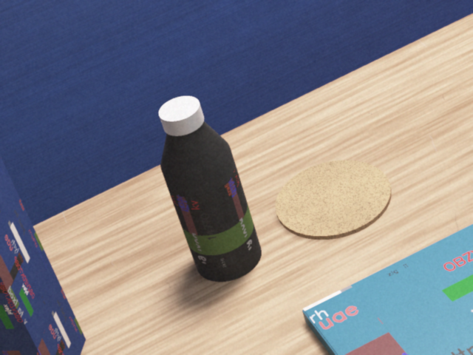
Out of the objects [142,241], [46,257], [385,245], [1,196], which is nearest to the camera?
[1,196]

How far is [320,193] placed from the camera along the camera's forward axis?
89.1 centimetres

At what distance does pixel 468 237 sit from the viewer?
2.610ft

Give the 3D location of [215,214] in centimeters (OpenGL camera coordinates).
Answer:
(-1.5, -2.7, -80.1)

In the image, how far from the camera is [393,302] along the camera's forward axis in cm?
76.3

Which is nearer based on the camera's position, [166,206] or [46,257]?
[46,257]

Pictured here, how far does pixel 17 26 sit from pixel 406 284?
0.507 m

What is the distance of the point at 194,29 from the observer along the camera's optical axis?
1.166 metres

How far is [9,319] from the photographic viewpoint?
73.4cm

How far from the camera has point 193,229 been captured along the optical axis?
0.814m

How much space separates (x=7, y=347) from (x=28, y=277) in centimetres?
5.2

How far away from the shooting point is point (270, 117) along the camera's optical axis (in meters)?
1.001

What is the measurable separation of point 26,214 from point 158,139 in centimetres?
47.1

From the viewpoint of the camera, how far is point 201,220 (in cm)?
80.4

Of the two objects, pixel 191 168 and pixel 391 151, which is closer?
pixel 191 168

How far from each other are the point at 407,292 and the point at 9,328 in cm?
27.5

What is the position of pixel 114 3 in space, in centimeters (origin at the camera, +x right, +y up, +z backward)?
(-12.4, 17.7, -111.2)

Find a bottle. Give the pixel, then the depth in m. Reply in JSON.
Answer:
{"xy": [207, 194], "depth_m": 0.789}
